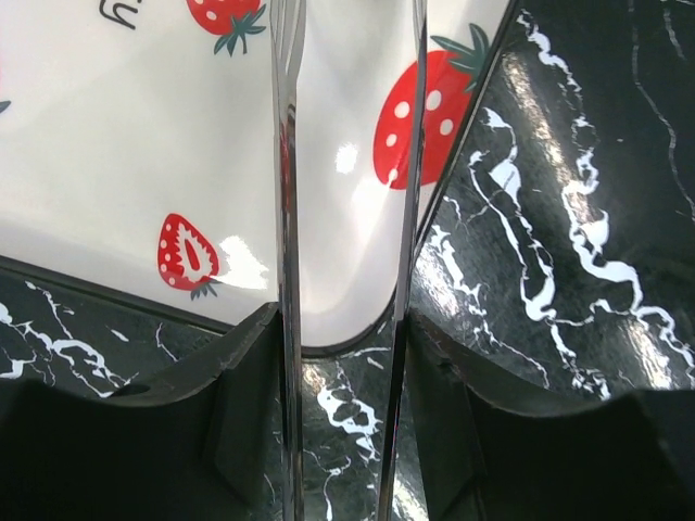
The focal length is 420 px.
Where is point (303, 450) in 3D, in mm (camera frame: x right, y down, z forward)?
(-28, 113, 256)

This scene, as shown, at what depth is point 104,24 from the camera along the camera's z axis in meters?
0.185

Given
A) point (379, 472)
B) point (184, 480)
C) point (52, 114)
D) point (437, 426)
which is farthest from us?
point (379, 472)

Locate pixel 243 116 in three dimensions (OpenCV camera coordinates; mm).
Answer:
(-50, -70, 199)

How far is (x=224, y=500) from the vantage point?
81mm

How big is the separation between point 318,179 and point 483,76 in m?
0.089

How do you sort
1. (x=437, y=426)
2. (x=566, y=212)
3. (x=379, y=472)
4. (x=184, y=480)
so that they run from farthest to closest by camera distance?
1. (x=379, y=472)
2. (x=566, y=212)
3. (x=437, y=426)
4. (x=184, y=480)

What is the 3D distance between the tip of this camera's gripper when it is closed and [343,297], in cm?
7.2

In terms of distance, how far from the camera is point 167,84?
0.633 feet

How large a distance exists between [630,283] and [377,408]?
6.39 inches

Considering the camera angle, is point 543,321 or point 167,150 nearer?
point 167,150

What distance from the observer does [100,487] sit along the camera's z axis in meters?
0.046

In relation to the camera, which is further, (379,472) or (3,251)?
(379,472)

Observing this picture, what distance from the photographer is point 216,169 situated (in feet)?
0.670

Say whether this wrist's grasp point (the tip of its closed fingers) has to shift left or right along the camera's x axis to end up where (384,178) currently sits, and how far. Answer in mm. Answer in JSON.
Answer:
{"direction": "right", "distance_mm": 20}

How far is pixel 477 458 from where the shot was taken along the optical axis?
6.8cm

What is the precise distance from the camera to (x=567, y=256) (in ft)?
0.762

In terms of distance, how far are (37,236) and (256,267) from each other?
106mm

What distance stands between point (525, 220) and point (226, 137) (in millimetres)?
159

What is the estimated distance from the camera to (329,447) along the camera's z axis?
25.5cm

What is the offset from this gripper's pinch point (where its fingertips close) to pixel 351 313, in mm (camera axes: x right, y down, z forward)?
(3, 6, 71)

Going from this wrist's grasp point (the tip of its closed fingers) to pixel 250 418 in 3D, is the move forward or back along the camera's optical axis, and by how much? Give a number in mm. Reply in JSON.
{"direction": "back", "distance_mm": 48}

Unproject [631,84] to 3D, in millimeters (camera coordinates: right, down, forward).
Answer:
(142, -91, 210)

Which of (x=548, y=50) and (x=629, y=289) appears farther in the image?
(x=629, y=289)

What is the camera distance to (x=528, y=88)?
0.680 feet

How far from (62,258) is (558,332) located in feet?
0.881

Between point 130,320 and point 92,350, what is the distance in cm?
2.8
